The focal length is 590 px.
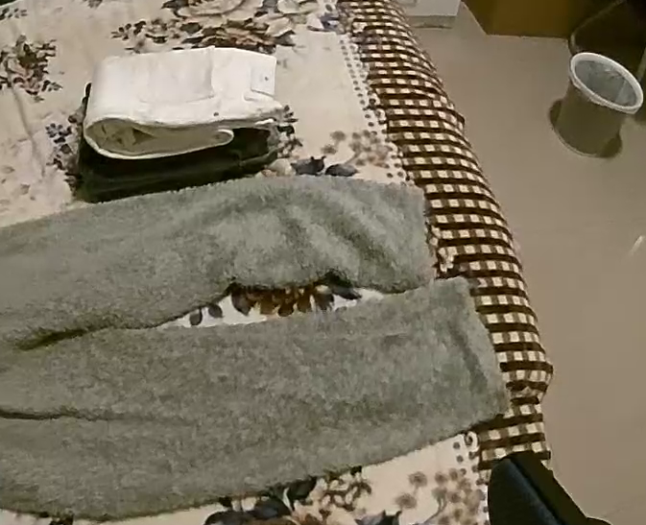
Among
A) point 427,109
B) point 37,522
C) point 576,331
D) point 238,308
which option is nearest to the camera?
point 37,522

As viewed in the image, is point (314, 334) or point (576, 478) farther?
point (576, 478)

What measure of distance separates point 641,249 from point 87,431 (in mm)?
1578

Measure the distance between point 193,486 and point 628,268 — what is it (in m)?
1.387

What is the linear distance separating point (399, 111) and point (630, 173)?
1.148 meters

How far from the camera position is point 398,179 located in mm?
947

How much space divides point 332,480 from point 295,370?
0.492ft

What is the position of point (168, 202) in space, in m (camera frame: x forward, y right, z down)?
(0.894, -0.239, -0.094)

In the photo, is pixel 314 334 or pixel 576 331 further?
pixel 576 331

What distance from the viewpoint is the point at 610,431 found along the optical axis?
50.38 inches

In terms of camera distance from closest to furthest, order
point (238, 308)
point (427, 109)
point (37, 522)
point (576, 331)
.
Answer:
point (37, 522) → point (238, 308) → point (427, 109) → point (576, 331)

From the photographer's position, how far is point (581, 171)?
1.725 meters

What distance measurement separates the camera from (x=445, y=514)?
0.711 m

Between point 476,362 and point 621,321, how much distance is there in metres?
0.909

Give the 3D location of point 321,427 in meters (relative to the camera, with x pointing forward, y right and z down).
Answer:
(0.734, 0.000, 0.210)

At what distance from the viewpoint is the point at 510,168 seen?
5.534 feet

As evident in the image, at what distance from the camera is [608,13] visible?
188.2 centimetres

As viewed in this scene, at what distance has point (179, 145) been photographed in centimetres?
83.6

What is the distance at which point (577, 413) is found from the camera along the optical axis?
1299 millimetres

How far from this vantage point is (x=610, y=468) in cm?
122.8

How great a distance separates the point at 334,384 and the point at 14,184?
619mm

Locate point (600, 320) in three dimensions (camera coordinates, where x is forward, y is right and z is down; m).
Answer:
(1.448, 0.745, 0.143)

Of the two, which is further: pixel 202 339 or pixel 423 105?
pixel 423 105
